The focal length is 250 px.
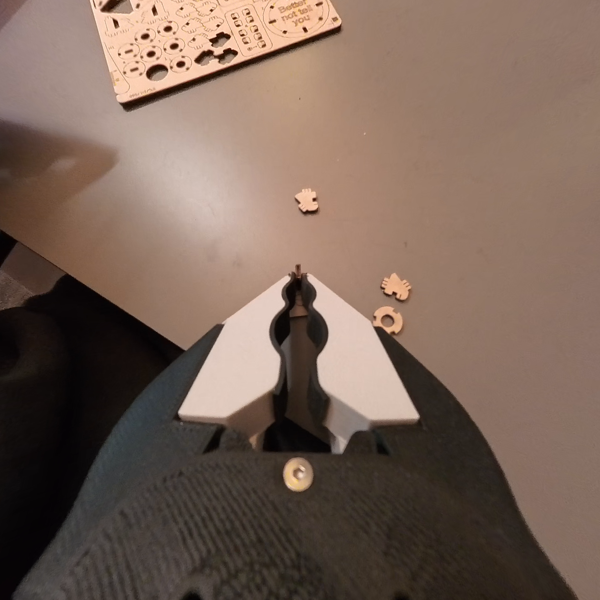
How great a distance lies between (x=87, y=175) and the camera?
0.609 feet

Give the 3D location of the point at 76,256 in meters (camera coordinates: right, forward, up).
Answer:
(-0.153, 0.172, 0.030)

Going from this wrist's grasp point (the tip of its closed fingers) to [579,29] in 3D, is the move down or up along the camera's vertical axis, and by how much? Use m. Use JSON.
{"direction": "up", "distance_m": 0.186}

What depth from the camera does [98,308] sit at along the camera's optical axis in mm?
165

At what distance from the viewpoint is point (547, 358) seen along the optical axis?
140 mm

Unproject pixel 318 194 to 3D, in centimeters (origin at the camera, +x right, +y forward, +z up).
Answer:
(1.3, 17.1, 7.2)

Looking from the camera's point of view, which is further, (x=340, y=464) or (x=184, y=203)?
(x=184, y=203)

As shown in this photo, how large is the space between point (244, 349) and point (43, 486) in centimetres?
10.5

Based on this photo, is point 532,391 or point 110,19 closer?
point 532,391

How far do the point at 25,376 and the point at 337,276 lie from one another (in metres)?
0.167

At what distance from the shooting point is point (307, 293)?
0.405 feet

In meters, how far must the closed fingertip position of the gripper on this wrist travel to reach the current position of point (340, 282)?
0.026

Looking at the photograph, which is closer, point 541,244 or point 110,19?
point 541,244

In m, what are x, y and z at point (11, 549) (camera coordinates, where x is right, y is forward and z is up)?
(-0.098, 0.086, -0.085)

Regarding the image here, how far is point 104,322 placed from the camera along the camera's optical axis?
0.525 feet

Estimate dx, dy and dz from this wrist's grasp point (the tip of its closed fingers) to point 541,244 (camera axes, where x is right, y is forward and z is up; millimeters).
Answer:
(148, 2, 19)

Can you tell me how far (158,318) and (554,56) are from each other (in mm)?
334

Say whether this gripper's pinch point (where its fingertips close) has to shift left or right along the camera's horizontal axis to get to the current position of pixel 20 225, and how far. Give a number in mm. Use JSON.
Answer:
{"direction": "left", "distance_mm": 200}

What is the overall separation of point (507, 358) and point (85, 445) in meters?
0.221

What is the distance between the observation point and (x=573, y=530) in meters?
0.123

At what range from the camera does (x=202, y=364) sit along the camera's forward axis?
78mm

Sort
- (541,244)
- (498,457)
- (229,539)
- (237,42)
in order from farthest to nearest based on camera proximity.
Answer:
(237,42) > (541,244) > (498,457) > (229,539)

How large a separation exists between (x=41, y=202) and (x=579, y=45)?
1.339 feet

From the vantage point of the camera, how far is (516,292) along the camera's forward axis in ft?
0.489

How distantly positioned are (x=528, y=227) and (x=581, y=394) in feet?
0.323

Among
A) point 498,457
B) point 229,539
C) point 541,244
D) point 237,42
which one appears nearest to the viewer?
point 229,539

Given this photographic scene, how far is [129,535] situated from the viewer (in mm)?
42
